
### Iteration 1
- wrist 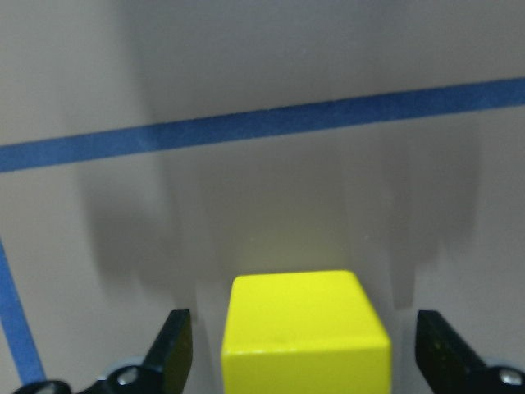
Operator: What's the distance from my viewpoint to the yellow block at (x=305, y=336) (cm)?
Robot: around 12.2 cm

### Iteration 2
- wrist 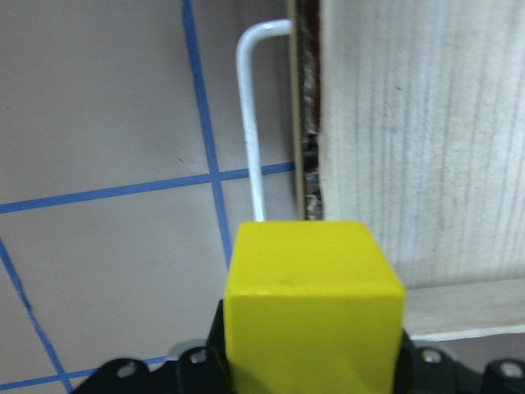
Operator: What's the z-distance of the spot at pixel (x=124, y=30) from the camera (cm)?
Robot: around 33.5 cm
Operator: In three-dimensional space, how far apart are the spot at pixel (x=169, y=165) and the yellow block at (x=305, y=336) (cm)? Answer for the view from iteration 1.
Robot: around 8.5 cm
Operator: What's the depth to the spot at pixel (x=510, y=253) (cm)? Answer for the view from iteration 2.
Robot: around 32.5 cm
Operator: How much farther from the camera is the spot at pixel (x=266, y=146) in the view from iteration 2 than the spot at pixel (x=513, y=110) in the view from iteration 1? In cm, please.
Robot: 23.0 cm
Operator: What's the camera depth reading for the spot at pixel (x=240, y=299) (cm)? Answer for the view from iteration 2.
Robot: around 10.6 cm
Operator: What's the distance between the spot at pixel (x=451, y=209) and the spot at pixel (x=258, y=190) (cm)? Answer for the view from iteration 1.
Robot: around 8.2 cm
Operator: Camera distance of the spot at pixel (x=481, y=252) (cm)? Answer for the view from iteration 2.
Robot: around 32.2 cm
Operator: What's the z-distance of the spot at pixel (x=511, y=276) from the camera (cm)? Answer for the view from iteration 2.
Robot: around 33.7 cm
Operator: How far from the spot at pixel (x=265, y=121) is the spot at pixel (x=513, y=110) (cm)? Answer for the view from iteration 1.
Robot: around 9.9 cm
